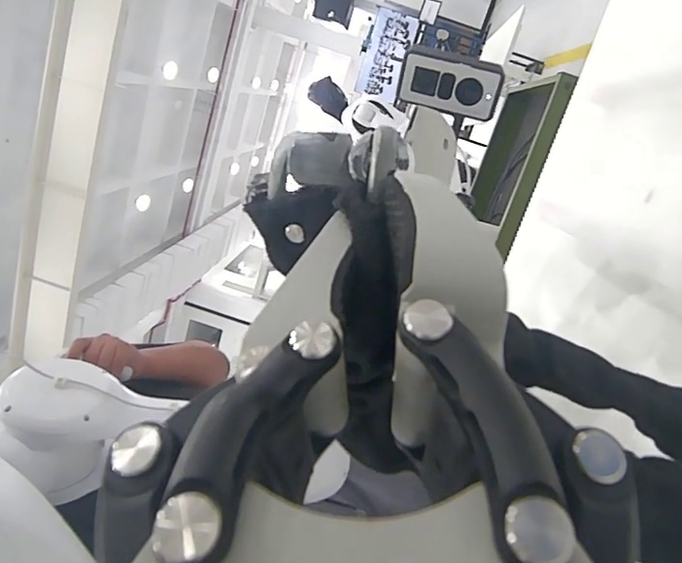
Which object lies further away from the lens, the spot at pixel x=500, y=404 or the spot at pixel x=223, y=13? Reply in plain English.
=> The spot at pixel x=223, y=13 sits farther back.
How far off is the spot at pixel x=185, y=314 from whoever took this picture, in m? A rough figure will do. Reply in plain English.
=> Looks like 5.7 meters.
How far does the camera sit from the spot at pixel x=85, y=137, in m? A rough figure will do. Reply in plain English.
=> Estimated at 3.8 meters.
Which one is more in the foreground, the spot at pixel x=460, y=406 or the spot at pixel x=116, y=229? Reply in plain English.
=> That's the spot at pixel x=460, y=406.
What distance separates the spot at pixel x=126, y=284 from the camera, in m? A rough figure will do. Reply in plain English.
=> I'd say 5.1 meters.
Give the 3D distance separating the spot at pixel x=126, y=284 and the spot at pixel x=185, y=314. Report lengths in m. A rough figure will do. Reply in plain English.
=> I'd say 0.8 meters.
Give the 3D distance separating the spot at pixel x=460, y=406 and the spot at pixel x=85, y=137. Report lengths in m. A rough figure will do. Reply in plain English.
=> Best guess: 4.4 meters.
